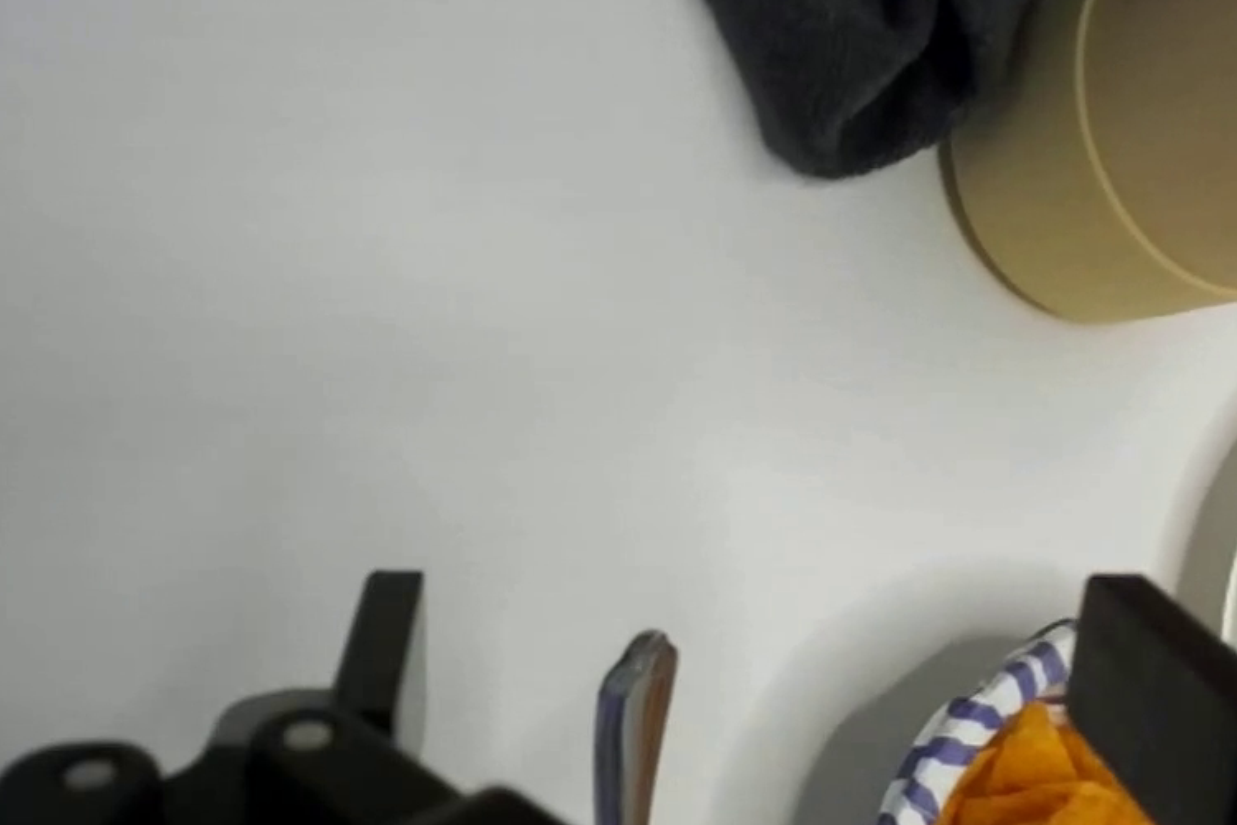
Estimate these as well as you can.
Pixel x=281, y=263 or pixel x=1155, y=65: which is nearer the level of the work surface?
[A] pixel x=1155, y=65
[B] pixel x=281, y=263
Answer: [B] pixel x=281, y=263
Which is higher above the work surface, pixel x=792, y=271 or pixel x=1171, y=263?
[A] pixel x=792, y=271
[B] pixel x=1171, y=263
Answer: [B] pixel x=1171, y=263
